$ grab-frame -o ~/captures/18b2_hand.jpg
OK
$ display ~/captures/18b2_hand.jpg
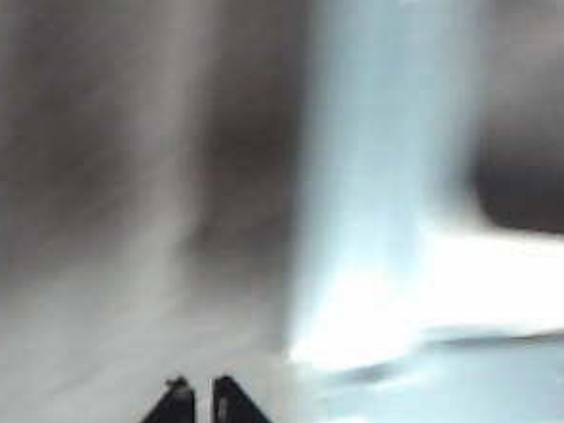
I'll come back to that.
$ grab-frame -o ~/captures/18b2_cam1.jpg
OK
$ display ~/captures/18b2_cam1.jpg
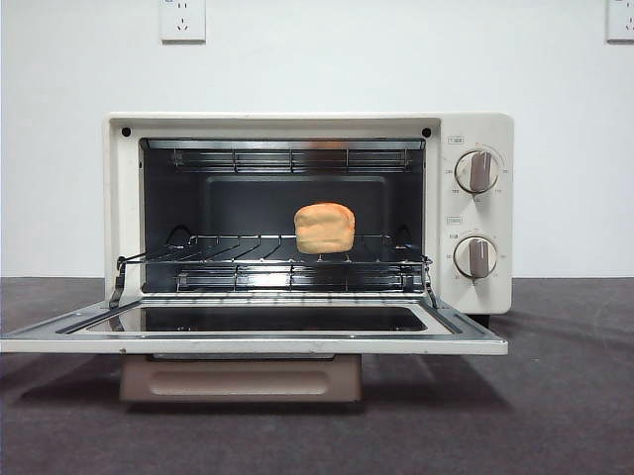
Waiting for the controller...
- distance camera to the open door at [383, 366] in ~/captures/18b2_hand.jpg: 15.2 cm
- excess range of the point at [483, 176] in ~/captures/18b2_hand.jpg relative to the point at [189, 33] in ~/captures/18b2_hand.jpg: 6.8 cm
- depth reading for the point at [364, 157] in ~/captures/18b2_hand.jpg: 14.5 cm
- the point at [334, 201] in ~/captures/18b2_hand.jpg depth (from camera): 14.2 cm
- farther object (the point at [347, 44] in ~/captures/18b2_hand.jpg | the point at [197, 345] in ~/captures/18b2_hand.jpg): The point at [197, 345] in ~/captures/18b2_hand.jpg
